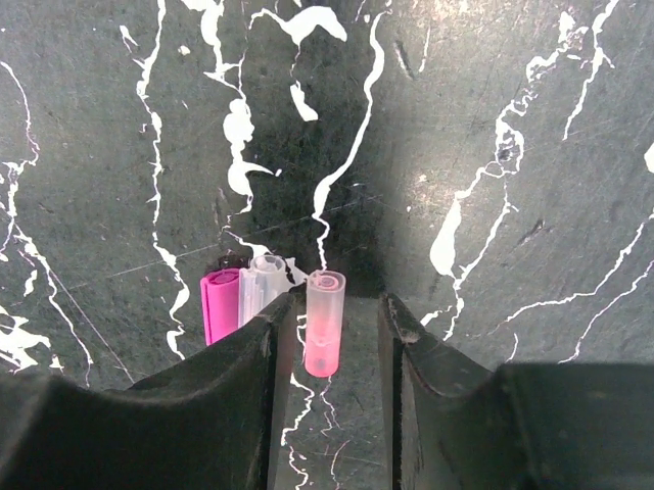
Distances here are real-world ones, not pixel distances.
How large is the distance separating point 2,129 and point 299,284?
0.097 meters

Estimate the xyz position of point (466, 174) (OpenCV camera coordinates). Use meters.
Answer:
(0.043, -0.022, 0.133)

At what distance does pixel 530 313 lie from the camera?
158 mm

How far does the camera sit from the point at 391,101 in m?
0.124

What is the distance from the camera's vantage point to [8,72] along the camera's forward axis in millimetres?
124

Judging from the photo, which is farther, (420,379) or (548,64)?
(548,64)

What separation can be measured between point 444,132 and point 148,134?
0.279ft

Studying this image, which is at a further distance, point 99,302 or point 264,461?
point 99,302

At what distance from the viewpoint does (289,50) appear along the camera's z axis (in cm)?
11.8

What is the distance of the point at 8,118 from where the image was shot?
13.0 cm

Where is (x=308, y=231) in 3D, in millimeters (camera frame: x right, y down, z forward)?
(-6, -4, 144)

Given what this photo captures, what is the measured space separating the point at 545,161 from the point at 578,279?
0.159 feet

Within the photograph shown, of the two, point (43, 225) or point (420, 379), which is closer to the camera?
point (420, 379)

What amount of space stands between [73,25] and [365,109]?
0.078 metres

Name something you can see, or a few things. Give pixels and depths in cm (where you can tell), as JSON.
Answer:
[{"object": "magenta cap", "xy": [221, 306], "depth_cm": 14.6}, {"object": "pale pink cap", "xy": [324, 322], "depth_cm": 15.2}, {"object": "clear cap", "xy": [263, 286]}]

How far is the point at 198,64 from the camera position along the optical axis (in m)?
0.121

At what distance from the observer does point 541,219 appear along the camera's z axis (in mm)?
140

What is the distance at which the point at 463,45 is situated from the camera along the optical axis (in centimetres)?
11.6
